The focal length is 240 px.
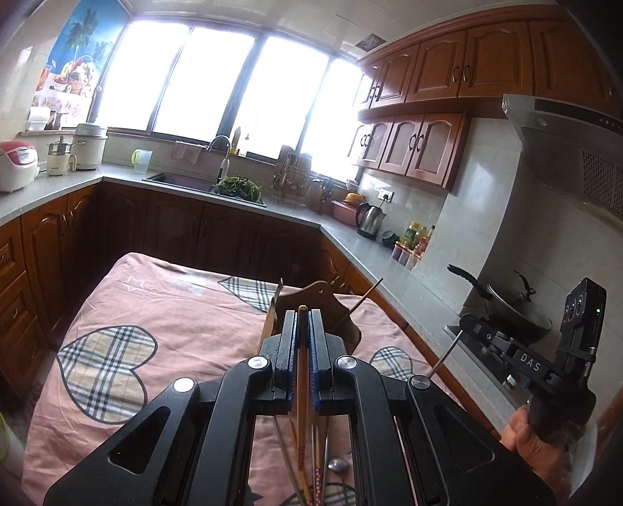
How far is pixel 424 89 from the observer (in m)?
0.93

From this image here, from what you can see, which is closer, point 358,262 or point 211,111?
point 358,262

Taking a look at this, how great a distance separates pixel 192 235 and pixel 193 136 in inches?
39.44

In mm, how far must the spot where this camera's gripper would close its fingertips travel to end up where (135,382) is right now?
314

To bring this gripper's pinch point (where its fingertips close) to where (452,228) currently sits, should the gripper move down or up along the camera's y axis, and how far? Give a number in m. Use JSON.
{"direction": "up", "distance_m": 0.155}

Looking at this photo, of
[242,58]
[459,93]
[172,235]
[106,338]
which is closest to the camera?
[106,338]

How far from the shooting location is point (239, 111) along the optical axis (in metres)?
1.72

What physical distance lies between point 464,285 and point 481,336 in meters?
0.81

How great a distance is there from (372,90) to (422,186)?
81.3 centimetres

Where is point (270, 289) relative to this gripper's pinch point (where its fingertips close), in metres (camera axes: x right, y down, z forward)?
(-0.082, 0.061, 0.536)

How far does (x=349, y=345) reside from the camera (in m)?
0.36

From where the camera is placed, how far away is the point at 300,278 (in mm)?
1592

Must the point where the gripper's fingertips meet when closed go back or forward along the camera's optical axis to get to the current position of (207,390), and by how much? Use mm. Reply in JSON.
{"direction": "back", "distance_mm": 65}

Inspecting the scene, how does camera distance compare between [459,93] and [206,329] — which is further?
[459,93]

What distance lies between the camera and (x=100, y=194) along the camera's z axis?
1.03m

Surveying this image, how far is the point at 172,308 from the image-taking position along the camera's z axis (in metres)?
0.45

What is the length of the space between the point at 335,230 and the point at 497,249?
0.94 meters

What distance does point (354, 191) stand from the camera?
7.010 ft

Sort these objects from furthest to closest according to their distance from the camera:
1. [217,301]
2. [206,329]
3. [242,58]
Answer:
[242,58], [217,301], [206,329]

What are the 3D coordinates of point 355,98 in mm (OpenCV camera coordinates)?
(464, -1305, 1651)

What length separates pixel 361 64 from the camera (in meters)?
1.58

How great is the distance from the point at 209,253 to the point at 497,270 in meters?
1.50

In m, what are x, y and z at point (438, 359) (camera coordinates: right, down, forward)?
(0.381, 0.286, 0.537)

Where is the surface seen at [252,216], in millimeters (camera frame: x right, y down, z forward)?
(-271, -222, 1362)

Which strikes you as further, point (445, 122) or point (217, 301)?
point (445, 122)

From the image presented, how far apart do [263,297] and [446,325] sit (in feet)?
1.99

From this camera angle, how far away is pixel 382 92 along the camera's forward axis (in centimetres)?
130.9
